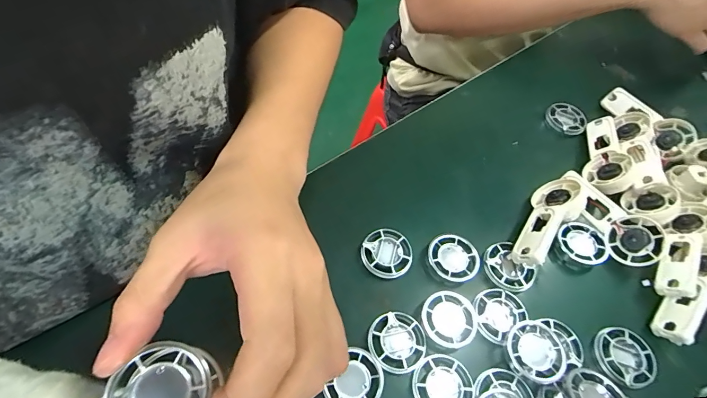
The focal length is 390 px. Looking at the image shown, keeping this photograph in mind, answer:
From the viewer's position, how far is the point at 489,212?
34.0 cm

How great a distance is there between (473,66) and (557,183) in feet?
1.027

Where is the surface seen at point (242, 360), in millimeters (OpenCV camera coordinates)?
(-40, 58, 138)

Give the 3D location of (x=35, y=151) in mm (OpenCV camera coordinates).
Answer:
(-147, -22, 176)

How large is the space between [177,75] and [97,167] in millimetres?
71

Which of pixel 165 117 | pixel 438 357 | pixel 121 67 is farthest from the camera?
pixel 438 357

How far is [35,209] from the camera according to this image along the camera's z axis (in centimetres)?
18.8

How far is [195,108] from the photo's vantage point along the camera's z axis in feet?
0.695

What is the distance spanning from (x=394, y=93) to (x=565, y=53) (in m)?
0.296

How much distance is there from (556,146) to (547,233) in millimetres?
139

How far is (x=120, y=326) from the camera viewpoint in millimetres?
154

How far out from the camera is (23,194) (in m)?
0.181

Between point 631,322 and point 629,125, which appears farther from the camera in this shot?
point 629,125

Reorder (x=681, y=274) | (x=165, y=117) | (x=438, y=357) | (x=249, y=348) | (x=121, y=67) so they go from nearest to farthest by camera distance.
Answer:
(x=249, y=348), (x=121, y=67), (x=165, y=117), (x=438, y=357), (x=681, y=274)

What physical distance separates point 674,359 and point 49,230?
1.355 ft

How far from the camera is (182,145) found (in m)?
0.244

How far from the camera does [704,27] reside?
0.421 meters

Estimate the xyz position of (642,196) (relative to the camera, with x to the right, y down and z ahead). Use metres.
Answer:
(0.251, -0.002, 0.348)

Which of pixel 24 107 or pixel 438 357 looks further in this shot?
pixel 438 357

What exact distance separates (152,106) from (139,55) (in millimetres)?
27

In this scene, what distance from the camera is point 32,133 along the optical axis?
166mm

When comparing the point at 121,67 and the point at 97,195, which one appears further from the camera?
the point at 97,195

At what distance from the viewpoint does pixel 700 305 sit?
0.293m
